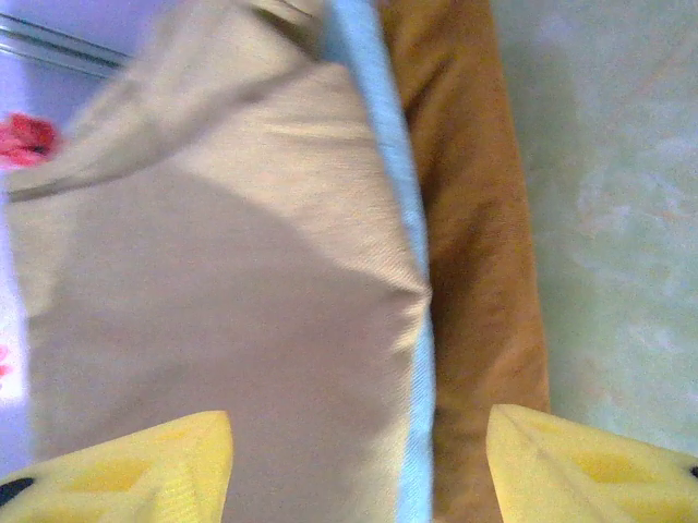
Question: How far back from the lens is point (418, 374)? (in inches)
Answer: 6.0 inches

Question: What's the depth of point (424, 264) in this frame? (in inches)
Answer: 6.4 inches

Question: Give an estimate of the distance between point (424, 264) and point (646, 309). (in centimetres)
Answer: 9.9 centimetres

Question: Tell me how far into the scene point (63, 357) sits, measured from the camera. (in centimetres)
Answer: 30.5 centimetres

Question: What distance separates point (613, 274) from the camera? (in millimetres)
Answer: 185 millimetres

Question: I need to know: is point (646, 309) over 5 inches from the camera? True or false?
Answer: true

